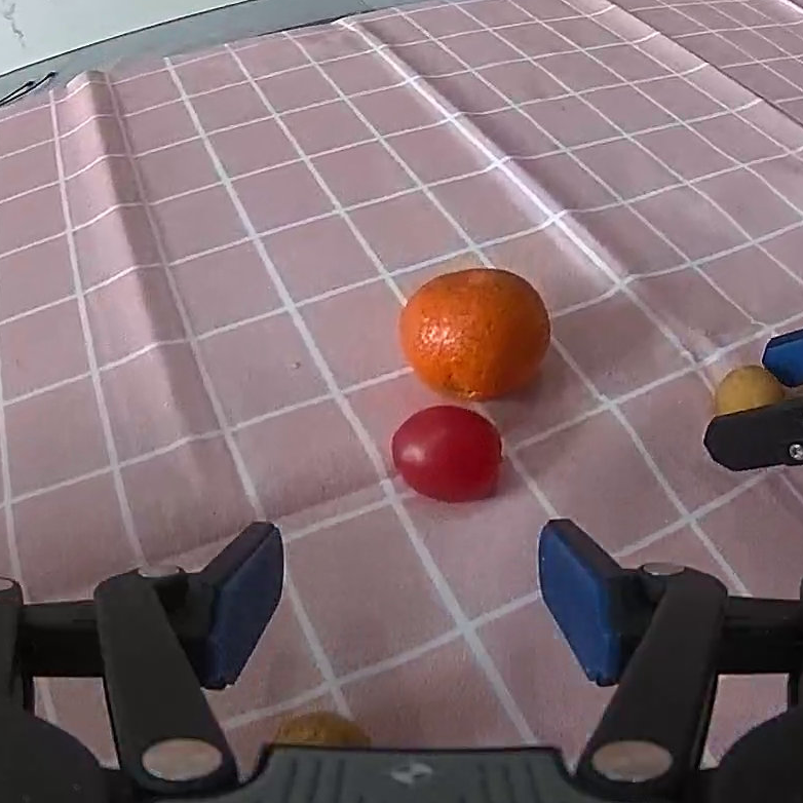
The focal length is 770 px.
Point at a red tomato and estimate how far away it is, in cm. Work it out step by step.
Location: (448, 450)
Opposite edges: (391, 453), (501, 453)
Size in the image = 501 - 391 = 110 px
True size ≈ 3.2 cm
Distance from the camera = focal length * true size / size in the image = 770 * 3.2 / 110 = 22.4 cm
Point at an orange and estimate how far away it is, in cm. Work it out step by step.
Location: (476, 330)
Opposite edges: (403, 349), (549, 320)
Size in the image = sqrt((549 - 403)^2 + (349 - 320)^2) = 149 px
True size ≈ 4.6 cm
Distance from the camera = focal length * true size / size in the image = 770 * 4.6 / 149 = 23.8 cm
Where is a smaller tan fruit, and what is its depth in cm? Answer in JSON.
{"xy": [744, 385], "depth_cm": 23.2}
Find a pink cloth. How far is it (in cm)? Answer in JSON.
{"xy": [60, 343], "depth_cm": 27.3}
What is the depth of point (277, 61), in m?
0.426
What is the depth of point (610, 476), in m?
0.231
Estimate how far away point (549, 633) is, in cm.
19.8
